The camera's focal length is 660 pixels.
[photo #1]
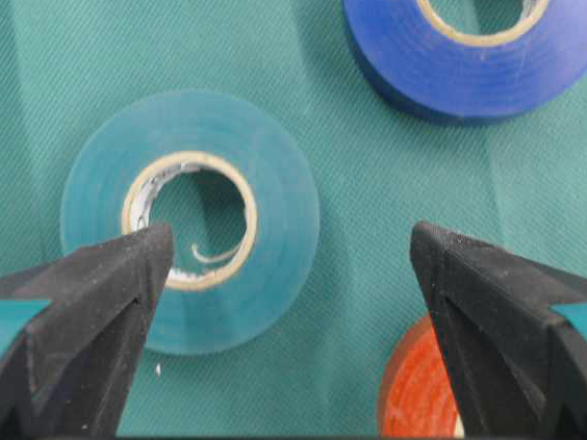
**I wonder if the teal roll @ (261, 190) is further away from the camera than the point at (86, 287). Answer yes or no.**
Yes.

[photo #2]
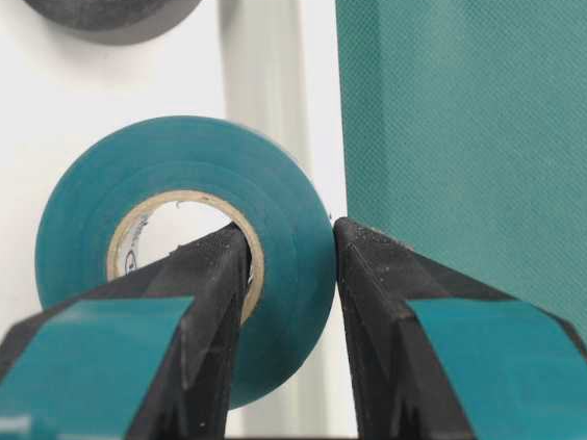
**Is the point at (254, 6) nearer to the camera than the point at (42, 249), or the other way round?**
point at (42, 249)

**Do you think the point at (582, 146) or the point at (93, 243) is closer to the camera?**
point at (93, 243)

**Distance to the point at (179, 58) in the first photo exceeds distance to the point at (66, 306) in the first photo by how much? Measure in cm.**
10.7

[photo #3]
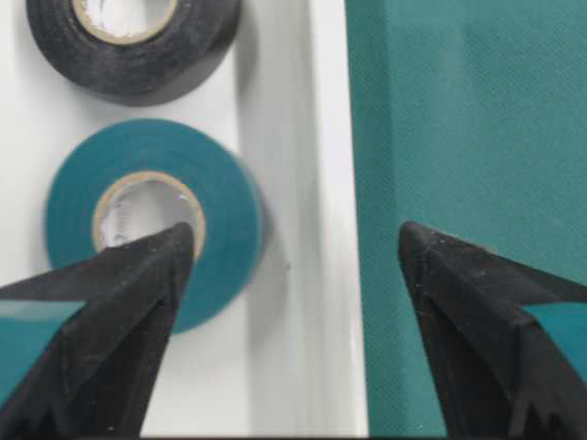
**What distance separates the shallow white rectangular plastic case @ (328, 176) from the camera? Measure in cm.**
18.6

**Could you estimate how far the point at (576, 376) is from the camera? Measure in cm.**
7.4

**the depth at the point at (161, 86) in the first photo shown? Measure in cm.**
19.8

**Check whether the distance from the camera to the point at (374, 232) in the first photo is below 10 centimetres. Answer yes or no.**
No.

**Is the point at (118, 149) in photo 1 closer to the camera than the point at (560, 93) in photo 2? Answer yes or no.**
Yes.

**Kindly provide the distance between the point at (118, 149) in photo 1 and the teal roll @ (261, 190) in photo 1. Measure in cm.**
4.1

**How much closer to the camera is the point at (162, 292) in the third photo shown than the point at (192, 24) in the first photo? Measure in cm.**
6.5

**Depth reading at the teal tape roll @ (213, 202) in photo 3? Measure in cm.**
21.3

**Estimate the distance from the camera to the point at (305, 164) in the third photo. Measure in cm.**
20.2

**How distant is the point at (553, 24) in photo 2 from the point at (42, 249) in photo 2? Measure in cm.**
16.9

